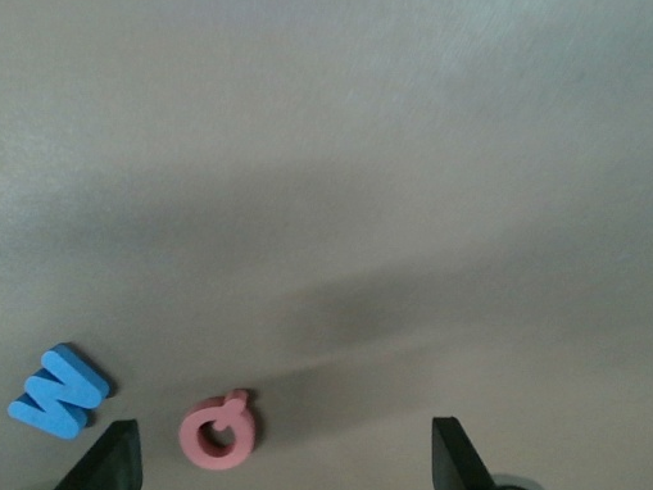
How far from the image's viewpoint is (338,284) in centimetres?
21.1

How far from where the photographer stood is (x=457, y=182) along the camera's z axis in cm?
20.2

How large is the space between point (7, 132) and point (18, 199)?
0.03 metres

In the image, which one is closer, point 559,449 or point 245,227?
point 245,227

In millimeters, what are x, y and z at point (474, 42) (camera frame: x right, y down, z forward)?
(56, -77, 190)

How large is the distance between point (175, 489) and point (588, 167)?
0.766 ft

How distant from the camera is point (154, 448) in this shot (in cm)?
22.8

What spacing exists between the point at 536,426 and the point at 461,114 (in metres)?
0.14

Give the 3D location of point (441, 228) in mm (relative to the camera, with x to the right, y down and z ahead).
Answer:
(48, -7, 206)

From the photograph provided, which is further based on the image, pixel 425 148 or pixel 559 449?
pixel 559 449

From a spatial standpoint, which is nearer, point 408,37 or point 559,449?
point 408,37

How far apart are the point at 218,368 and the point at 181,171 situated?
88mm

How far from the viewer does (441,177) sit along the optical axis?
201 mm

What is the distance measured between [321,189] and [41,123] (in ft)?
0.38

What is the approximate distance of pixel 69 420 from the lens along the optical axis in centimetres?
21.7

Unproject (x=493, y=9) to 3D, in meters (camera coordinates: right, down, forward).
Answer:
(0.063, -0.089, 0.187)

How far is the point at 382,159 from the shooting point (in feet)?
0.65

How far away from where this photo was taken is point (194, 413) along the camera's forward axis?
8.56 inches

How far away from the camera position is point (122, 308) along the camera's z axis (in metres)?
0.21

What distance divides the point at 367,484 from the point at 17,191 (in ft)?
0.66

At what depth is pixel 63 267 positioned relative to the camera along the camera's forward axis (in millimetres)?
208
